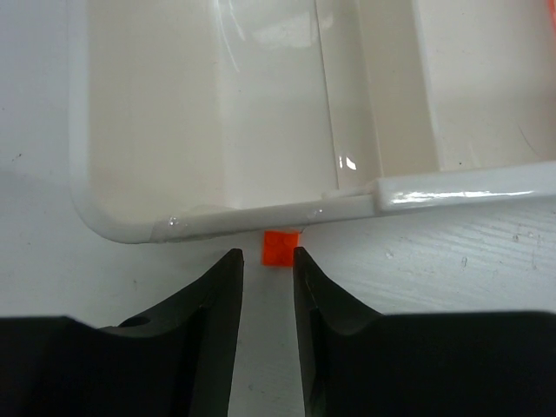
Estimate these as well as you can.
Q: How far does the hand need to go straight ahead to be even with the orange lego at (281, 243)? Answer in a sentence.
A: Depth-wise, along the approach, the orange lego at (281, 243) lies in front of the fingers by 1.1 cm.
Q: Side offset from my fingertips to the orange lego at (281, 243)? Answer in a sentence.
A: Measured left/right from the fingertips, the orange lego at (281, 243) sits 0.6 cm to the right.
